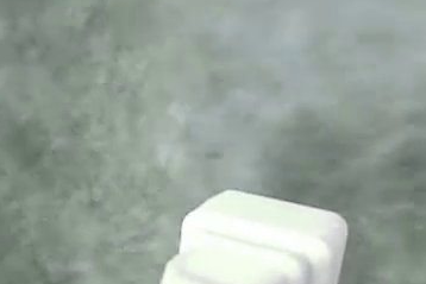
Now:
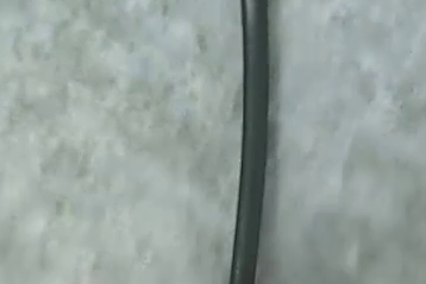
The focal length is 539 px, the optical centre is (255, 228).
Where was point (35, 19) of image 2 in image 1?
out of view
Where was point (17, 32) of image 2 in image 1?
out of view
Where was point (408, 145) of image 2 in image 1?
out of view
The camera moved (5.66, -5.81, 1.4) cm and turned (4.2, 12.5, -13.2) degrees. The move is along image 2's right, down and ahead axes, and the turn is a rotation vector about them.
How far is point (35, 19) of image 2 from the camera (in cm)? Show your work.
Match in image 1: out of view, so can't triangulate
Estimated depth: about 11.4 cm
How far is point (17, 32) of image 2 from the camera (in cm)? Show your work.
Match in image 1: out of view, so can't triangulate
Estimated depth: about 11.4 cm
